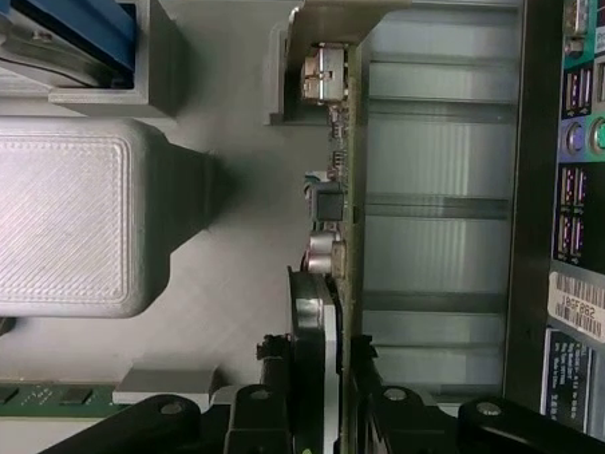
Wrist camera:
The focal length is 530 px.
**Question:** Does pixel 295,178 lie farther from the camera than pixel 343,83?
**Answer:** Yes.

**Question:** For this image, determine the depth of pixel 319,363.
**Answer:** Maybe 5.5 inches.

**Question:** Depth to pixel 4,268, please.
**Answer:** About 2.8 inches from the camera.

**Question:** Estimate the camera's range to pixel 441,232.
**Answer:** It's about 8.9 inches away.

**Question:** depth from camera for pixel 566,338
**Answer:** I'd say 8.3 inches.

**Question:** Estimate the distance between the camera and pixel 38,239.
**Answer:** I'd estimate 2.8 inches.

